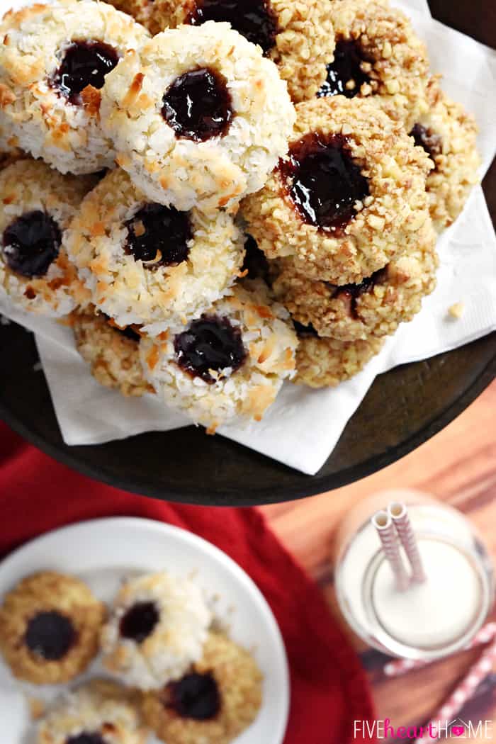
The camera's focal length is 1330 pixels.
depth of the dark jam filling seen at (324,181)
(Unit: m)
The distance between the lens and the dark jam filling seen at (324,181) is 0.395 metres.
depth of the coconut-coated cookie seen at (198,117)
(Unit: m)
The distance between the lens and the coconut-coated cookie seen at (198,117) is 0.380 metres.
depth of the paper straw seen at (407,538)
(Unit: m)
The distance between the lens and the paper straw seen at (407,538) is 0.521 metres.
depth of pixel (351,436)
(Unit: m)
The distance between the lens and pixel (351,436) is 0.456 metres.
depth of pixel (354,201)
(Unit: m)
The distance between the lens and pixel (354,201) is 0.396 metres.
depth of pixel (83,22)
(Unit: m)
The distance between the lens and pixel (83,22) is 0.401 metres.
